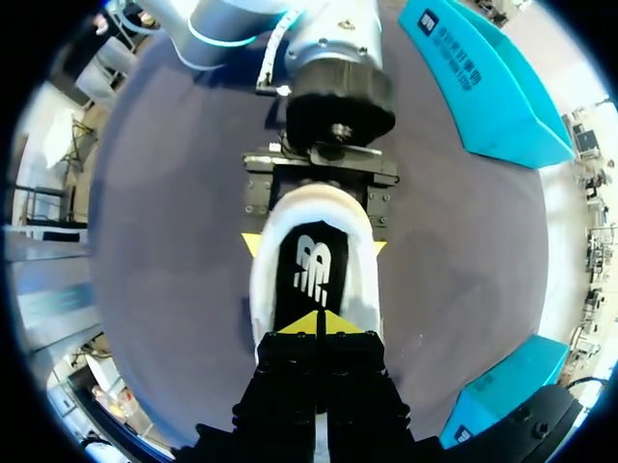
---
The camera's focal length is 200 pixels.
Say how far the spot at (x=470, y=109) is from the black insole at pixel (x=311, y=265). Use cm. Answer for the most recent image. 30.4 cm
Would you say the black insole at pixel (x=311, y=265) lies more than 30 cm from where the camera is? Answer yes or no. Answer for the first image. no
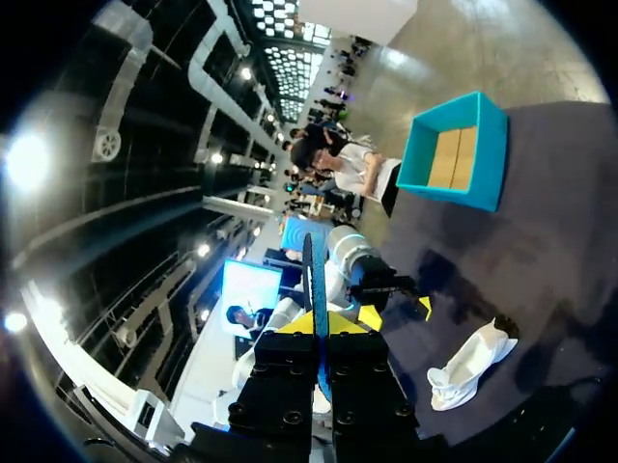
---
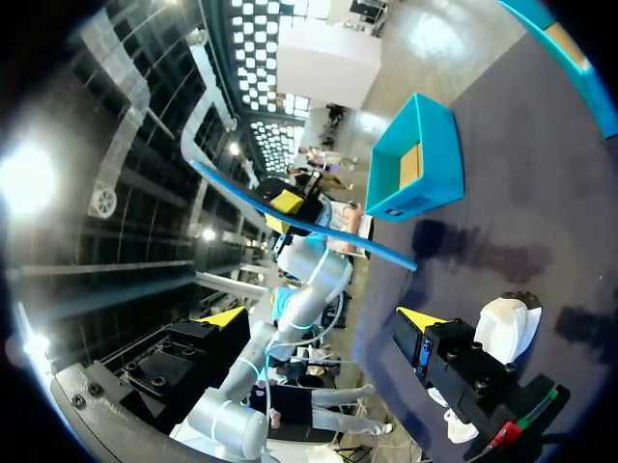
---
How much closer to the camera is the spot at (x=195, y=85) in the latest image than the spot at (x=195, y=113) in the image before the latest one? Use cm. 61.6 cm
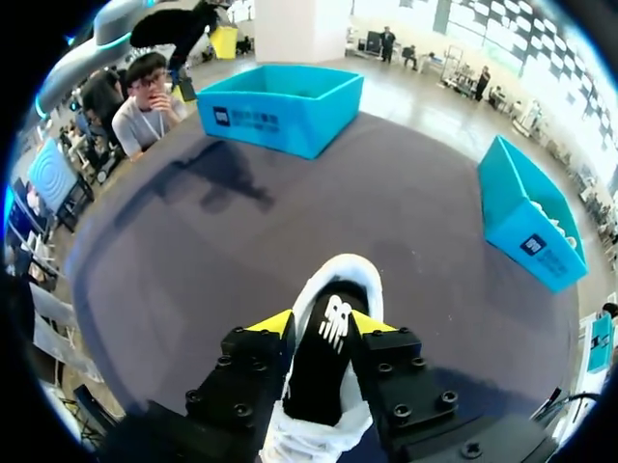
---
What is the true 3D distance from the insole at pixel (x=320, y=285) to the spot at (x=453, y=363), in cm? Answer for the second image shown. 43.4 cm
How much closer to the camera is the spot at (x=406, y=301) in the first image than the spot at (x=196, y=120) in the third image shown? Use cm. 392.0 cm
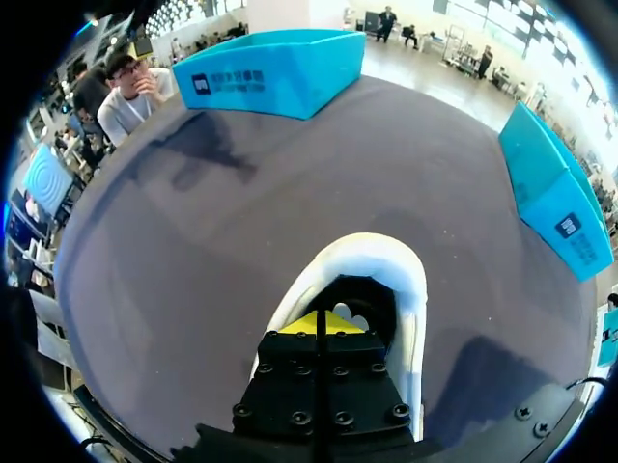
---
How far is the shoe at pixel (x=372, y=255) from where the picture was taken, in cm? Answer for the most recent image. 7.4 cm
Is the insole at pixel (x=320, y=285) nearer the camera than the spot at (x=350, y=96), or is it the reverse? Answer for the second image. the insole at pixel (x=320, y=285)
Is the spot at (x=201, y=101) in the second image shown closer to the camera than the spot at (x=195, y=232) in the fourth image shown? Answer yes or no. no
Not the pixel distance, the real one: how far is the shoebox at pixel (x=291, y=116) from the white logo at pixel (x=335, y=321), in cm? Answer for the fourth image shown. 35.3 cm
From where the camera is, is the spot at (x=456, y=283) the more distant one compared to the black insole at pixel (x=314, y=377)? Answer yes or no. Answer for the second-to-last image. yes
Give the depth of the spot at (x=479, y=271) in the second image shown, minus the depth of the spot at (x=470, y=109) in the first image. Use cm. 22.2 cm
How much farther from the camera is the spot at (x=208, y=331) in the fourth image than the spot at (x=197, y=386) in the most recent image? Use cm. 9.3 cm
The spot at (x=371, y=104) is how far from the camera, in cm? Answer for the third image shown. 417.3 cm
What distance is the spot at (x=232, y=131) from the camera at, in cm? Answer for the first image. 20.1 cm
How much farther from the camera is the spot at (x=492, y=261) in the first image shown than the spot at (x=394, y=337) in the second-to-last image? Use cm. 14.8 cm
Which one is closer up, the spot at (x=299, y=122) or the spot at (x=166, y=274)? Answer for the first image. the spot at (x=299, y=122)
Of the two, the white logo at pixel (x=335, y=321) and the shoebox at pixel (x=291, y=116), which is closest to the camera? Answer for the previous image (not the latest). the white logo
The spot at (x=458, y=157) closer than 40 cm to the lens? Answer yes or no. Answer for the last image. yes
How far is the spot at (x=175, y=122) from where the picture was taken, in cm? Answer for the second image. 348.6 cm
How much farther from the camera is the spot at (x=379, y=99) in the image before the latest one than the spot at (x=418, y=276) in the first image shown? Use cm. 236.3 cm
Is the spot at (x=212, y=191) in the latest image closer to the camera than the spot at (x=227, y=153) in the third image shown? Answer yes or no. yes
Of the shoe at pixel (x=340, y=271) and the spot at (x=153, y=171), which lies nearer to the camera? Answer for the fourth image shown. the shoe at pixel (x=340, y=271)
